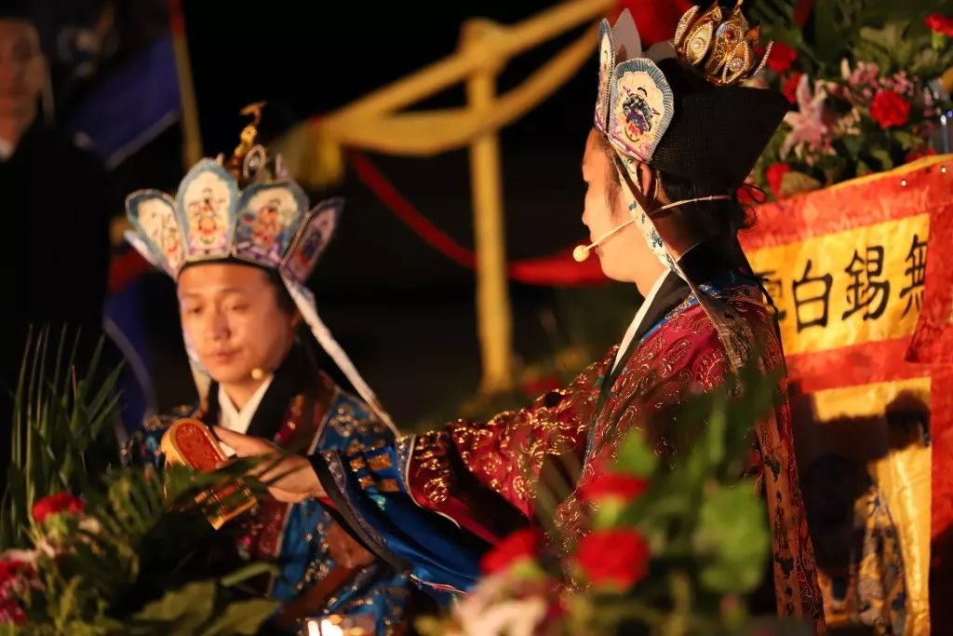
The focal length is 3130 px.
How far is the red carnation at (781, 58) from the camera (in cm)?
586.3
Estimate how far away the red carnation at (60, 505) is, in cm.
421.9
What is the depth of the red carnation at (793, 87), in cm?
589.8
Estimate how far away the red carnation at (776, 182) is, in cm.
589.8
